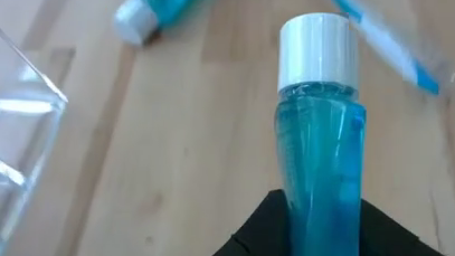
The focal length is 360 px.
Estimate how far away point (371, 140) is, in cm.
18.6
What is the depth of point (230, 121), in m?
0.200
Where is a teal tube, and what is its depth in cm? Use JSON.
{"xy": [319, 153], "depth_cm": 8.8}
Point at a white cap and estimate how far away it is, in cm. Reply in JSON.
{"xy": [318, 49], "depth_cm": 9.3}
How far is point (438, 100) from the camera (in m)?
0.195
